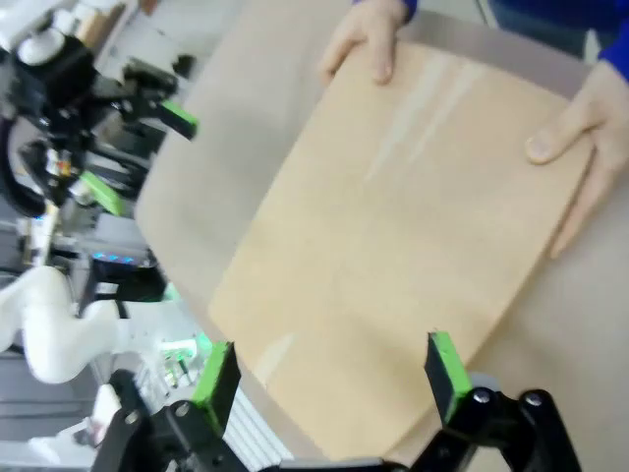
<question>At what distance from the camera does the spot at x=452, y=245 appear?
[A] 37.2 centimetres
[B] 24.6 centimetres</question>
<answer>[B]</answer>
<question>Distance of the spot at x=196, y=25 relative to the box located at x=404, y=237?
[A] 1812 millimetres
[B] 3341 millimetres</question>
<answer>[B]</answer>
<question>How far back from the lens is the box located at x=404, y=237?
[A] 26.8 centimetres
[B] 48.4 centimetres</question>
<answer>[A]</answer>
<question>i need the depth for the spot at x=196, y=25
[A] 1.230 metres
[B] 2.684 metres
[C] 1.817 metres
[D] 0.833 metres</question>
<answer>[B]</answer>
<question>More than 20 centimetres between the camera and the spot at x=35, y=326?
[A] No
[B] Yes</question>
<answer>[B]</answer>
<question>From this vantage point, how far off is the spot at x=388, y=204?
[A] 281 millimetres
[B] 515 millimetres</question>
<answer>[A]</answer>
